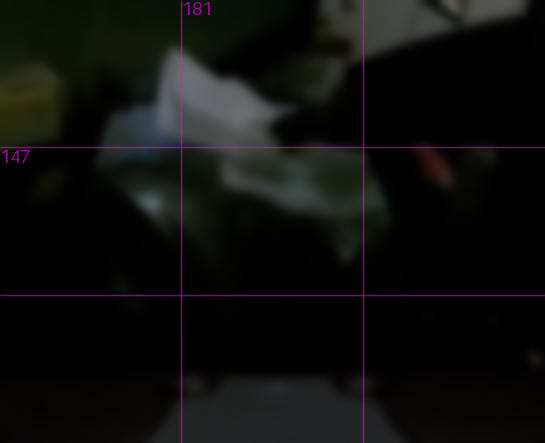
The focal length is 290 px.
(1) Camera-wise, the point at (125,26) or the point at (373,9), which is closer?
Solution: It looks like the point at (125,26) is nearer.
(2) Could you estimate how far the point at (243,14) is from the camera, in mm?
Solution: Maybe 419 millimetres.
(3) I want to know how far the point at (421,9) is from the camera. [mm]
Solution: About 508 millimetres.
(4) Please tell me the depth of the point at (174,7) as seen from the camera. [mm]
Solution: The camera is 367 millimetres from the point at (174,7).
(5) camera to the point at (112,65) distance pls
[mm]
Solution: Looks like 391 millimetres.
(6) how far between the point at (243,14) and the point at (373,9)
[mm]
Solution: They're about 311 millimetres apart.
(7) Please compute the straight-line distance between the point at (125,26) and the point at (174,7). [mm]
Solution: I'd say 91 millimetres.
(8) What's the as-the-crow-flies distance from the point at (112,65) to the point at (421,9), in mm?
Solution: I'd say 727 millimetres.
